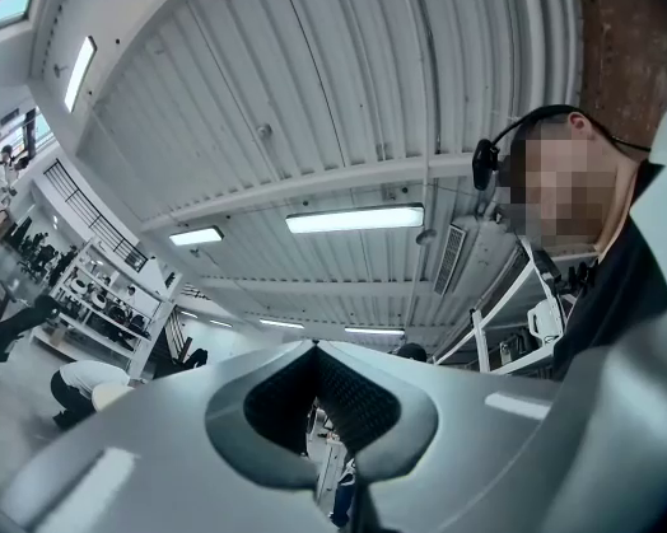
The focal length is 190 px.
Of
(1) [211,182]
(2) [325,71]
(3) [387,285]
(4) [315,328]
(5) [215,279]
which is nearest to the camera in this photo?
(2) [325,71]

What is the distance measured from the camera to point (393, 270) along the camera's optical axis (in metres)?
2.717

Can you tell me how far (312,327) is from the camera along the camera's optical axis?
5523 mm

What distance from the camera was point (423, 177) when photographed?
4.394 ft

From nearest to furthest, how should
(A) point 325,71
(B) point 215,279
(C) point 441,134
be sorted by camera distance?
1. (A) point 325,71
2. (C) point 441,134
3. (B) point 215,279

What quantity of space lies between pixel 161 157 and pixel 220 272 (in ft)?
8.799

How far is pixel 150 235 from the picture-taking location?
9.616 ft

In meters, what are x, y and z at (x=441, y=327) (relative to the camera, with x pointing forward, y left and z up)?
(4.233, -2.526, -1.460)

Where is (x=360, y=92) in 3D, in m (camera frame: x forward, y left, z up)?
(1.039, -0.225, 1.214)

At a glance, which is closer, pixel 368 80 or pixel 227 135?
pixel 368 80

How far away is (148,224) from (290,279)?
9.463ft

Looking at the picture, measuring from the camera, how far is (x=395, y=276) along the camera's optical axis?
2.836 metres

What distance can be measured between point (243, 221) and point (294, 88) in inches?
69.21

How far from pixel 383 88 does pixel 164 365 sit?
11.292 feet

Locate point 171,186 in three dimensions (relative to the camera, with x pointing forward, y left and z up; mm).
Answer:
(1910, 2166, 1043)

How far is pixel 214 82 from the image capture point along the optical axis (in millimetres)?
958

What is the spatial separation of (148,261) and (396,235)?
10.549 m

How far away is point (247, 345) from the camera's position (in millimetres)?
6036

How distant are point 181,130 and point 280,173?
3.853 feet

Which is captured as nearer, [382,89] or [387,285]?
[382,89]

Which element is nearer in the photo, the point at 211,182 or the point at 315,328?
the point at 211,182

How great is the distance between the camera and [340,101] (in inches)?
43.74

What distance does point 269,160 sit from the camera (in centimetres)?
156.3
